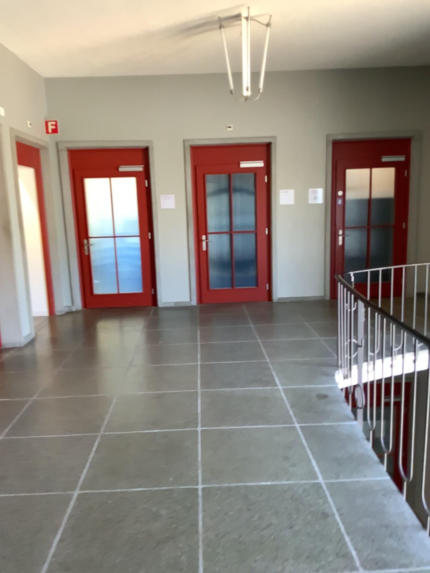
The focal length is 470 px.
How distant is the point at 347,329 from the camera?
3.48 meters

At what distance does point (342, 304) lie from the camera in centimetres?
361

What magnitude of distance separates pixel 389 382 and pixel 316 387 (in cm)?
127

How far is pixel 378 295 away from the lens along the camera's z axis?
4.59 meters

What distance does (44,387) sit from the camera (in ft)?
13.5

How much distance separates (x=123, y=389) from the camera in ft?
13.2

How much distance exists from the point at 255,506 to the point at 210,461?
0.50 metres

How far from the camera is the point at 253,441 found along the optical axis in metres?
3.11

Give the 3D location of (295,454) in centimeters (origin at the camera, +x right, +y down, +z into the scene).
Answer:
(51, 108, 292)

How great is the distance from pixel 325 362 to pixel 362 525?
2.27 metres

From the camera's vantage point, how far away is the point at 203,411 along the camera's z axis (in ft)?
11.7

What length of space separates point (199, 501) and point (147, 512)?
27cm

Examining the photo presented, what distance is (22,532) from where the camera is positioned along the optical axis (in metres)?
2.28

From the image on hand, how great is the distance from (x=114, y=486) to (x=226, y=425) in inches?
37.7

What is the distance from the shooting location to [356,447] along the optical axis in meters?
2.97

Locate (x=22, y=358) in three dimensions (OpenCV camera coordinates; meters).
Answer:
(-1.99, 0.81, 4.88)

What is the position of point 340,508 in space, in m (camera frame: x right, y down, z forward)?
(0.65, 1.17, 2.41)
